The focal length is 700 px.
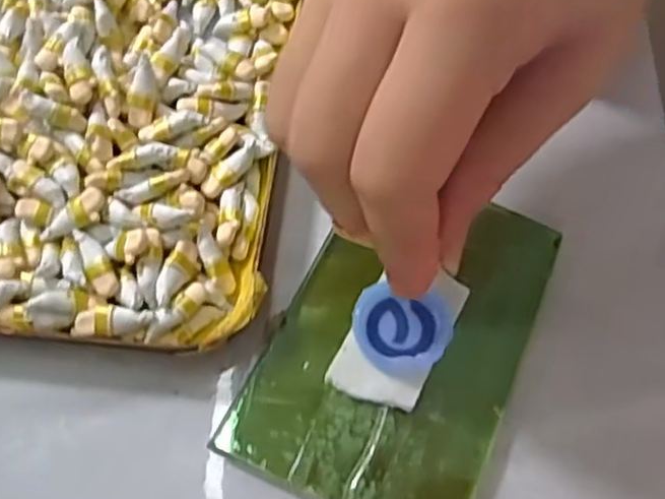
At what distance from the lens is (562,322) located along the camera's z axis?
210 millimetres

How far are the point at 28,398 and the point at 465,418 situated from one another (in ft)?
0.407

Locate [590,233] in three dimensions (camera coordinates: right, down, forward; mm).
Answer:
(78, -5, 221)

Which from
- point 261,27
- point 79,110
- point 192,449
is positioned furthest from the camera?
point 261,27

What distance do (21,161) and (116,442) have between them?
90mm

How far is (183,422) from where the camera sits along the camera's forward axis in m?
0.194

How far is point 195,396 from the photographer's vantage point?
19.8cm

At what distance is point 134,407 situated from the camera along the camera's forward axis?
19.6cm

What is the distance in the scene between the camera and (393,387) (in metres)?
0.193

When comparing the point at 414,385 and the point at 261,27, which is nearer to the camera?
the point at 414,385

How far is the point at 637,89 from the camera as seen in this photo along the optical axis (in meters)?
0.240

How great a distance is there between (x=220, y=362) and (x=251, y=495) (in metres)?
0.039

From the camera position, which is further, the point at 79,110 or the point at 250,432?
the point at 79,110

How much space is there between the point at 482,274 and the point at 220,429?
0.088 m

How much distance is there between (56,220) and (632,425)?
17.2 centimetres

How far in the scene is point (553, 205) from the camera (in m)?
0.224

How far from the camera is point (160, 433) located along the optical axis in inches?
7.60

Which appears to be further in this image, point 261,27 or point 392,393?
point 261,27

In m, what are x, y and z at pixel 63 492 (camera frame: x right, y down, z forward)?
(-0.074, 0.067, 0.186)

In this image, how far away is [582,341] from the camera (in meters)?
0.207

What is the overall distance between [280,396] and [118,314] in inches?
2.01

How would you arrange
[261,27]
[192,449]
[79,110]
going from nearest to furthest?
[192,449], [79,110], [261,27]

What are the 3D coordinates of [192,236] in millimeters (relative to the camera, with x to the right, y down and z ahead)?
(-42, -4, 206)
